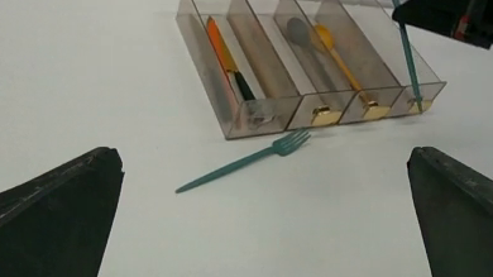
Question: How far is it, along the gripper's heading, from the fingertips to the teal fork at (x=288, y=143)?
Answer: Looks like 25.2 cm.

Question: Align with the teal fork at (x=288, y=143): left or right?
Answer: Right!

